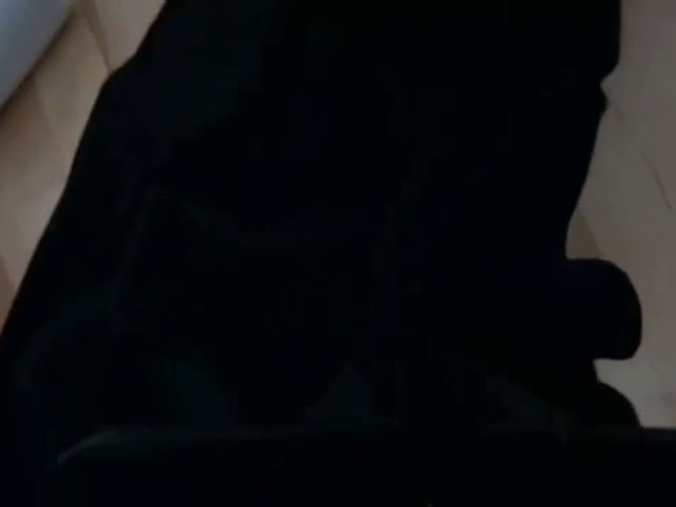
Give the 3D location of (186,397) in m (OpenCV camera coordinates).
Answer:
(-0.075, 0.072, 0.233)

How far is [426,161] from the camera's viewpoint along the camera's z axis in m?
0.184

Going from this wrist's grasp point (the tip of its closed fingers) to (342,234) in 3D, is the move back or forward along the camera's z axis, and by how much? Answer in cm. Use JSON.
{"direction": "forward", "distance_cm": 9.4}

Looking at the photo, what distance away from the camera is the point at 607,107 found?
0.168 m

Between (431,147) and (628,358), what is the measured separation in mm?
114

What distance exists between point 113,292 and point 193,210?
0.065 metres

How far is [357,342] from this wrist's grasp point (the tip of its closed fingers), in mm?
96

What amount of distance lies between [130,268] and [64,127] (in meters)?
0.089

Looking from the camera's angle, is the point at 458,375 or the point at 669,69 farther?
the point at 669,69

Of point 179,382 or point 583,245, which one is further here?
point 179,382

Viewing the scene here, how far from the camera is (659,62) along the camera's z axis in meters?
0.162

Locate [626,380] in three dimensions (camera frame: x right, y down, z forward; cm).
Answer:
(11.4, 5.0, 16.9)

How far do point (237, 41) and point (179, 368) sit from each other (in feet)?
0.521

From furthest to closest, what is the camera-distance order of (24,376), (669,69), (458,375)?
(24,376) → (669,69) → (458,375)

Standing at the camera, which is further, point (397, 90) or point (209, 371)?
point (209, 371)

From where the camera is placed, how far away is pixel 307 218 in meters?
0.209

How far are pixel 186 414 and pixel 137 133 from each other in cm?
14.2

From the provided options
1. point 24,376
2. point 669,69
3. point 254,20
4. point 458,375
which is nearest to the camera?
point 458,375

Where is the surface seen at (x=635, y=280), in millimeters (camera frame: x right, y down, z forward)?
(116, 11, 167)

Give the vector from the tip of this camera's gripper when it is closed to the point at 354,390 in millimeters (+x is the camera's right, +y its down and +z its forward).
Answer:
(-17, 0, -40)

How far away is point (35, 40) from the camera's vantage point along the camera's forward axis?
0.806 feet

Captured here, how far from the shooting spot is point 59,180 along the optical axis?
0.261 metres

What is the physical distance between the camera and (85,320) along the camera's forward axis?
251 mm

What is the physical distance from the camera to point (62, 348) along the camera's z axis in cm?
25.5

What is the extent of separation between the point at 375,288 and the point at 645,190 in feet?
0.372

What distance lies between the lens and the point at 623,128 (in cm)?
16.7

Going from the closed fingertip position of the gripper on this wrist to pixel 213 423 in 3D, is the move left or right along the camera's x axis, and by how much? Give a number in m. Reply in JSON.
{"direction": "left", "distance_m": 0.080}
